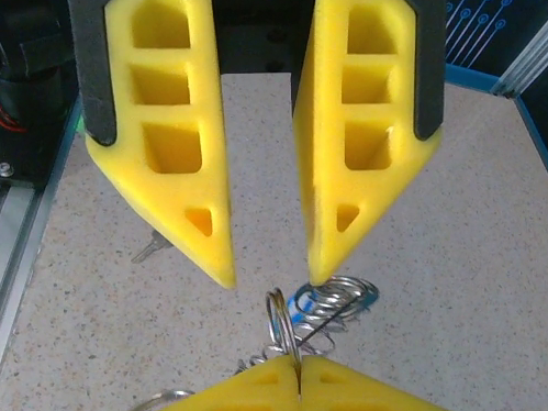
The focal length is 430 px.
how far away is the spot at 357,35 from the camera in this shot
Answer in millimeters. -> 92 mm
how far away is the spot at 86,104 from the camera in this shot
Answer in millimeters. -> 82 mm
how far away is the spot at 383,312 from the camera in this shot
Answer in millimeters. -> 456 mm
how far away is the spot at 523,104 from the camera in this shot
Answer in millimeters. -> 813 mm
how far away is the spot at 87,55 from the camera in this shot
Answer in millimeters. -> 82 mm
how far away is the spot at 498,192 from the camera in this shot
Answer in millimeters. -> 625 mm
